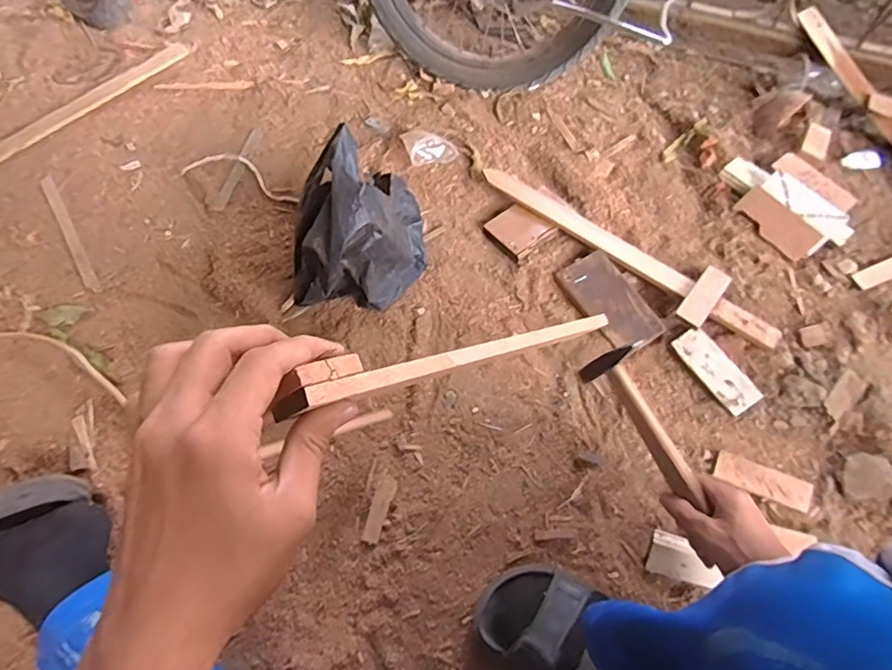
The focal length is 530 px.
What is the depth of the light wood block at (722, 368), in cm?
70.9
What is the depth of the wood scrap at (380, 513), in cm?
65.0
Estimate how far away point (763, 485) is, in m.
0.651
